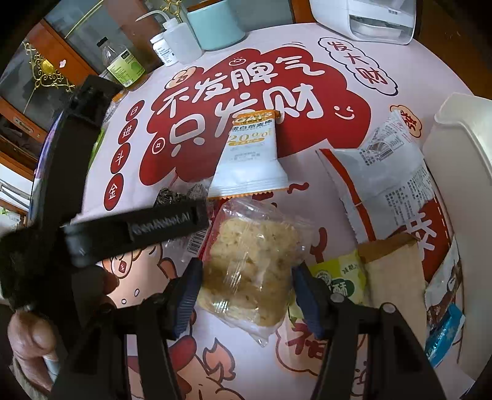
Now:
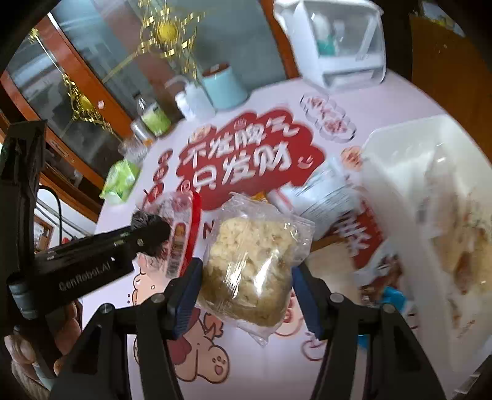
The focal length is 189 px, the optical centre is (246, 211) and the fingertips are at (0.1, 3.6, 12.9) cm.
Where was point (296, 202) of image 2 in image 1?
[366, 175]
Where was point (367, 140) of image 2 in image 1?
[445, 101]
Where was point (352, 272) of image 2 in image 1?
[425, 289]
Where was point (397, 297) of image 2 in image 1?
[456, 314]
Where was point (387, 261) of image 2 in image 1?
[454, 270]
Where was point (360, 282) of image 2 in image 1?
[432, 301]
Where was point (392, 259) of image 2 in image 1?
[457, 267]
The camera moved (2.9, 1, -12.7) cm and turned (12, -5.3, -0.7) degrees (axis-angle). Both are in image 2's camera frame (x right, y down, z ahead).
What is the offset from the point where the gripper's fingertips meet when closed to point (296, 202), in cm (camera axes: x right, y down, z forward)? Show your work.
Match in image 1: (366, 175)
Lens distortion: too large to triangulate
Depth: about 23.0 cm
Right of the camera: about 6.2 cm
Down from the camera: about -1.2 cm
From the fingertips = (right, down, depth) - fingertips = (6.2, -1.2, 23.0) - (0.1, 3.6, 12.9) = (6.1, -4.8, 10.1) cm
Between the fingers? no
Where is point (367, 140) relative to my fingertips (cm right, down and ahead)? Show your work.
Match in image 1: (445, 101)
Lens distortion: too large to triangulate
Depth: about 19.7 cm
Right of the camera: about 16.0 cm
Down from the camera: about -9.4 cm
From the fingertips = (right, down, depth) - fingertips = (16.0, -9.4, 19.7) - (0.1, 3.6, 12.9) = (15.9, -13.0, 6.8) cm
Between the fingers? no
